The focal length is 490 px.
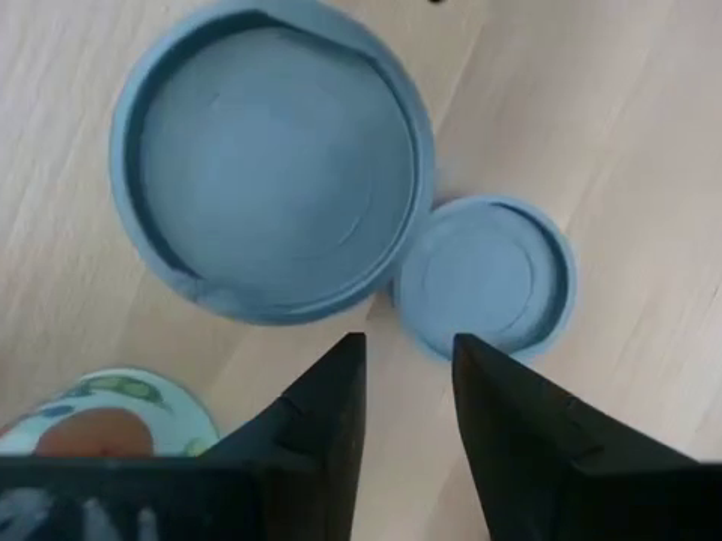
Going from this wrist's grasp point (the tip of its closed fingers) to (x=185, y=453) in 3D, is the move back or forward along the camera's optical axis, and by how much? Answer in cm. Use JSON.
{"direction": "forward", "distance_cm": 2.9}

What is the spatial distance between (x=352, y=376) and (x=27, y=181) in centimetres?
13.2

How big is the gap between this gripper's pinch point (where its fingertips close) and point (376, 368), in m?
0.102

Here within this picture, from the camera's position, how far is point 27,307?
0.155 metres

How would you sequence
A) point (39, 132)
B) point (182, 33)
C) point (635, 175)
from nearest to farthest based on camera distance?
point (182, 33) < point (39, 132) < point (635, 175)

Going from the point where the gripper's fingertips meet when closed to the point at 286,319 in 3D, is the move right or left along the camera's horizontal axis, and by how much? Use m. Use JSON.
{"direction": "left", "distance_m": 0.026}

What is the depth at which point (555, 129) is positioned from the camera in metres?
0.199

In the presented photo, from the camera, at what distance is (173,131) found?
0.339 feet

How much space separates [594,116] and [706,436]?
152 mm

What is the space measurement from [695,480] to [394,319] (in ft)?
0.553

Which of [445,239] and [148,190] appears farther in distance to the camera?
[445,239]

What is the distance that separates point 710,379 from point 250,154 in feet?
0.727

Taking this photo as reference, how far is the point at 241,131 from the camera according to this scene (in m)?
0.105

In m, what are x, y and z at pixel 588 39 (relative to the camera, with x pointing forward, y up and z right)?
(0.195, 0.093, 0.092)

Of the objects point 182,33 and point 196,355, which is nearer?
point 182,33

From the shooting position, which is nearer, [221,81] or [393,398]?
[221,81]

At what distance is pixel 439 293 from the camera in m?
0.179

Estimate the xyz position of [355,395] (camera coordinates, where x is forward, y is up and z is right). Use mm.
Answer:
(78, -20, -1)

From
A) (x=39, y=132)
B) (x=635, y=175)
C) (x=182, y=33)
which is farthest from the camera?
(x=635, y=175)

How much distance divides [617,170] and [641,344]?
0.076 m

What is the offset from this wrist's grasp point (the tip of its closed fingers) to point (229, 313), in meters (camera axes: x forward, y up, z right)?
(-0.007, 0.010, -0.038)

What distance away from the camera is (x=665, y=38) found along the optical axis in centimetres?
19.6

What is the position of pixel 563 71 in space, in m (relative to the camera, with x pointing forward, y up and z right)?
(0.196, 0.081, 0.082)

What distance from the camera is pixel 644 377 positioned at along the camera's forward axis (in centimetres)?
21.3

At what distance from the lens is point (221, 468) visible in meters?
0.034

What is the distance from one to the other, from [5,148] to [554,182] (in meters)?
0.196

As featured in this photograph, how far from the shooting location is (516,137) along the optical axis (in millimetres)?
199
